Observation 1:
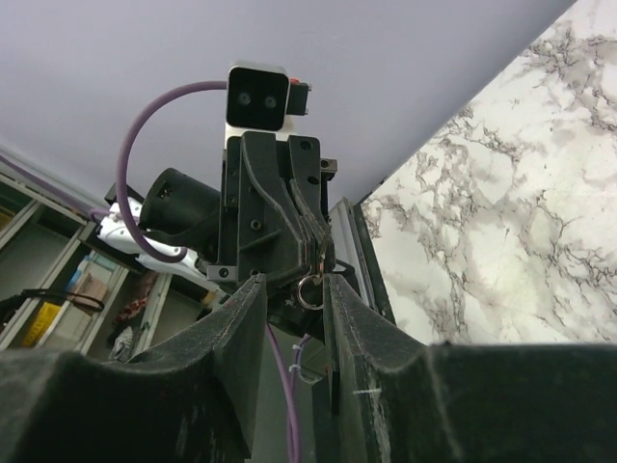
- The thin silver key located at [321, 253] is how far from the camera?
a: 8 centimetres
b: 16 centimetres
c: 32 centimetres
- b
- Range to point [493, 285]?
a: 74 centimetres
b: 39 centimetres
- b
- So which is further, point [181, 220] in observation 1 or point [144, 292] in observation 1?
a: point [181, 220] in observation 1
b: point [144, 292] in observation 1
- b
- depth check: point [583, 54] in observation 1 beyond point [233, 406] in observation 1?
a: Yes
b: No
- a
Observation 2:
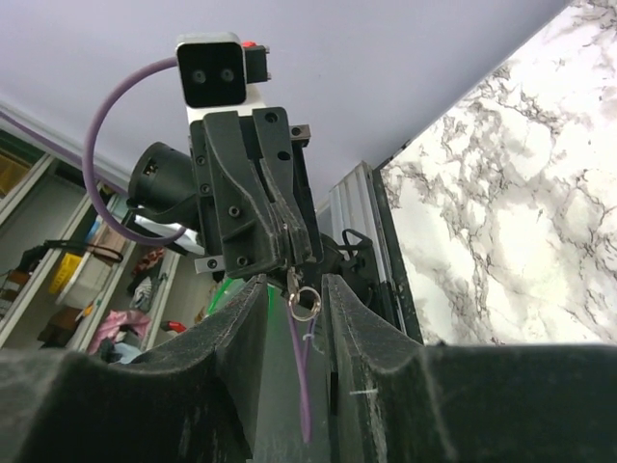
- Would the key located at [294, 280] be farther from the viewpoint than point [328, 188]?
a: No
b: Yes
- a
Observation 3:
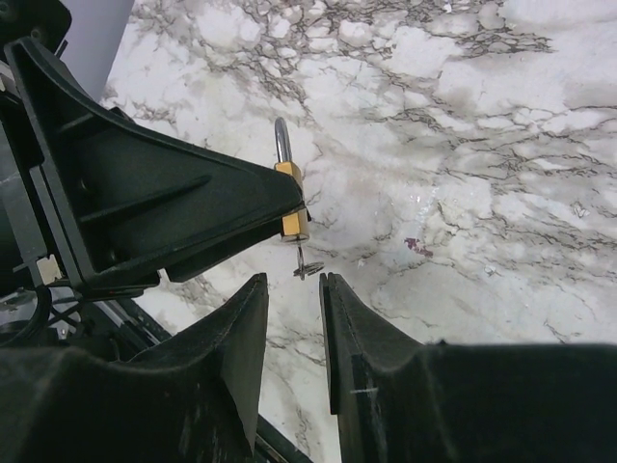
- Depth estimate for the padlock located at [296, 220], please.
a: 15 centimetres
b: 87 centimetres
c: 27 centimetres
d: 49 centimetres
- a
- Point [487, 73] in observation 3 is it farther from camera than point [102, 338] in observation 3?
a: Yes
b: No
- b
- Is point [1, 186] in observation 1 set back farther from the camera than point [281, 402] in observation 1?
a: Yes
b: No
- a
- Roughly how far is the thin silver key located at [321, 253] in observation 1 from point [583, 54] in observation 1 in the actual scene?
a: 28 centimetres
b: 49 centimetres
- b
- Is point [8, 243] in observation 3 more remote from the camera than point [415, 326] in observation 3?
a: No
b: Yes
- a
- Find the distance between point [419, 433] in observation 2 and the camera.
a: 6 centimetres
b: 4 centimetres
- b
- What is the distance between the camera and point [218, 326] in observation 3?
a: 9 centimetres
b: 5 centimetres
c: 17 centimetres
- a
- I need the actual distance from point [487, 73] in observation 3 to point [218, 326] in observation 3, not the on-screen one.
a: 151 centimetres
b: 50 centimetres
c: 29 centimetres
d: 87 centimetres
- c
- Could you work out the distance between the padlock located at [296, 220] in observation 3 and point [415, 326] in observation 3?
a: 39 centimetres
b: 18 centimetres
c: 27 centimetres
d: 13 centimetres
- b
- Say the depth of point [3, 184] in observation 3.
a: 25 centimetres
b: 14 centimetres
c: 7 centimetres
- b
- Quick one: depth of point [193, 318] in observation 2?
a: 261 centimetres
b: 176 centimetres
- a
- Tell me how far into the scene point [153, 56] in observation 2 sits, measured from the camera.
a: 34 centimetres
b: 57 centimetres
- b
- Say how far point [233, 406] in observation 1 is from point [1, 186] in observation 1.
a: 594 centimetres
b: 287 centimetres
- b
